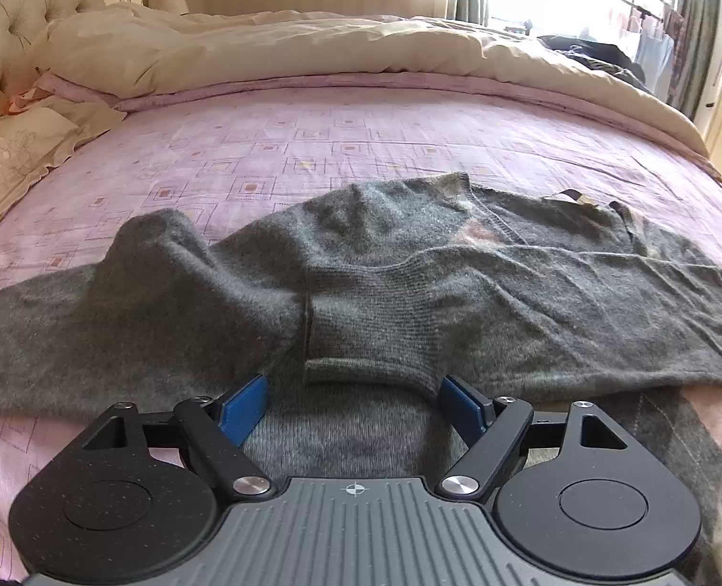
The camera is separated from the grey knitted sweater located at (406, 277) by 19.1 cm.
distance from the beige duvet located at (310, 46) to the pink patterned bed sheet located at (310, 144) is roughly 29.5 cm
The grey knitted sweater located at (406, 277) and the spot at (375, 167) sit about 15.1 cm from each other.
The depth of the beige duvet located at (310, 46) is 47.6 cm.
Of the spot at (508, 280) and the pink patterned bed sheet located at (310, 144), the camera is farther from the pink patterned bed sheet located at (310, 144).
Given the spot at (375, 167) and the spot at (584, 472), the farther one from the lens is the spot at (375, 167).
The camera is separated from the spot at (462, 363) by 15.5 cm.
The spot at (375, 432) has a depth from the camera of 13.5 cm.
